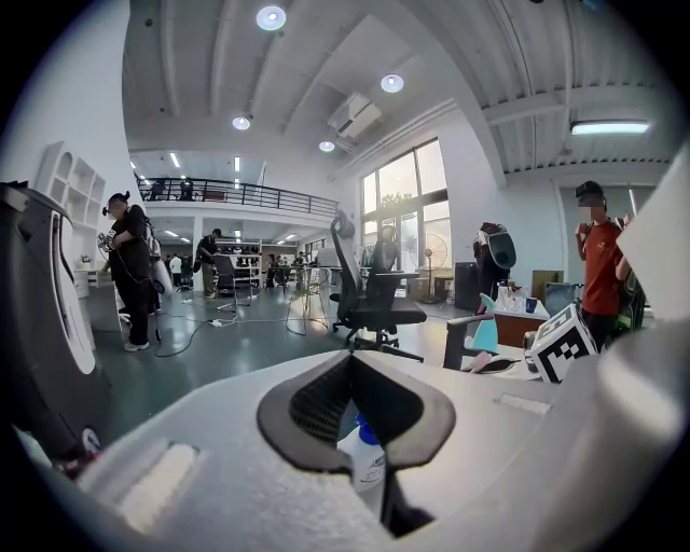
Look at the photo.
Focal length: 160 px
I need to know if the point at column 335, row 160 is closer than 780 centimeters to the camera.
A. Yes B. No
A.

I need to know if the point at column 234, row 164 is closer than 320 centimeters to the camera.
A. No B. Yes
A.

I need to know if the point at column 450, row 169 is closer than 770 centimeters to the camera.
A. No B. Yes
B.

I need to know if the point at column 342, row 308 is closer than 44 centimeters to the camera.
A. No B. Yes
A.

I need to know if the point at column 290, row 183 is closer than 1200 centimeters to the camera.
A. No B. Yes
B.

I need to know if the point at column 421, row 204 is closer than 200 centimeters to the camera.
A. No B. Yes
A.

